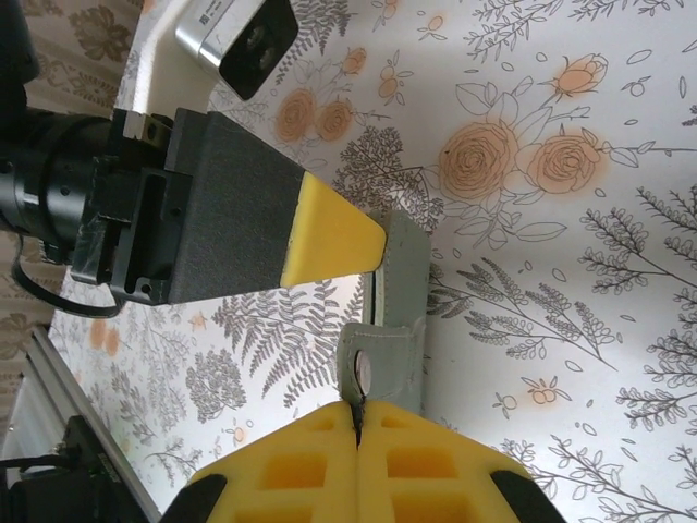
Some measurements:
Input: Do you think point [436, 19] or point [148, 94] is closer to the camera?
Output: point [148, 94]
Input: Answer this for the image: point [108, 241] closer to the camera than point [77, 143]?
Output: yep
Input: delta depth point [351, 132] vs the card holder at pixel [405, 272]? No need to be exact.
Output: about 10 cm
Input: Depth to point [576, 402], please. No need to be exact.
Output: about 17 cm
